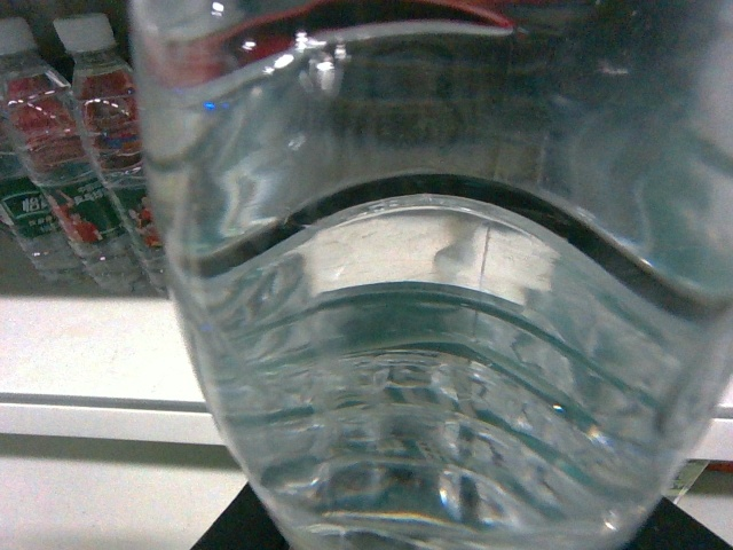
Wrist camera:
Q1. Which of these is closer to the viewer: the point at [18, 126] or the point at [125, 257]?
A1. The point at [18, 126].

Q2. How far does the point at [61, 228] lie from the point of view of this shot? In millimetres, please.
A2. About 407 millimetres.

Q3. Of the point at [142, 308] and the point at [131, 179], which has the smaller depth?
A3. The point at [131, 179].

